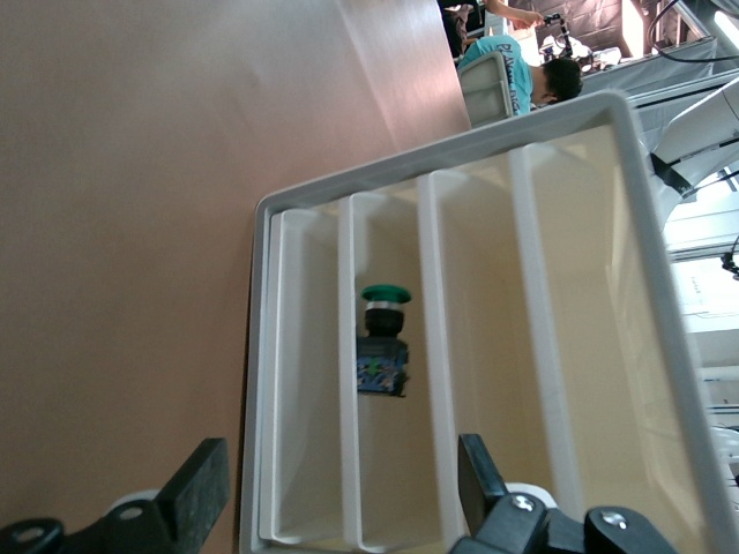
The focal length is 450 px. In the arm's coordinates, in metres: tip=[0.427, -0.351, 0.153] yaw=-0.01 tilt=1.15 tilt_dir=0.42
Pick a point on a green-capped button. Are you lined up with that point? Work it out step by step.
Green-capped button: pixel (385, 334)
Spot straight below the gripper: (82, 446)
Error right in the picture ~ 0.145 m
Error up in the picture ~ 0.072 m
Picture right, in the arm's axes = (cos(yaw), sin(yaw)) = (cos(-0.01), sin(-0.01)) = (1.000, -0.010)
Picture up, in the arm's axes = (-sin(yaw), cos(yaw)) = (0.010, 1.000)
Move = error right * picture right + error up * picture up = 0.145 * (1.000, -0.010) + 0.072 * (0.010, 1.000) = (0.146, 0.071) m
Goal = tip + move = (0.427, -0.351) + (0.146, 0.071) = (0.573, -0.280) m
Distance to move = sqrt(0.146**2 + 0.071**2) = 0.162 m
Lined up (within 0.02 m)? 0.162 >= 0.02, so no
